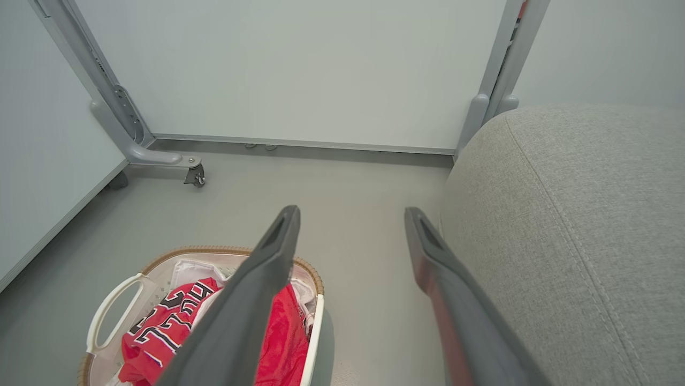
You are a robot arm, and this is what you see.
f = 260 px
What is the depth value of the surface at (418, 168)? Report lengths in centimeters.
77.9 centimeters

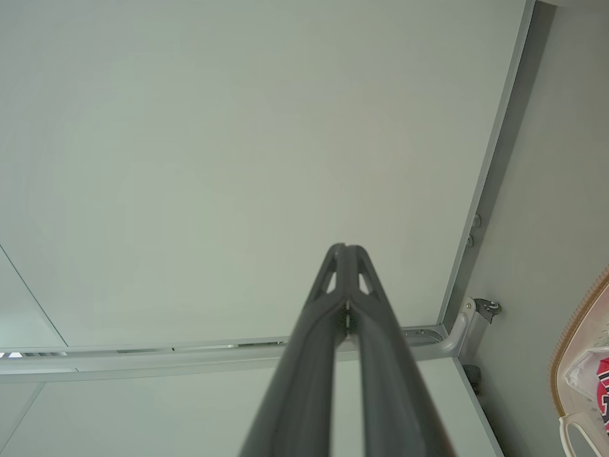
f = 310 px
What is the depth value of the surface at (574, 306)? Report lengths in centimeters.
52.4 centimeters

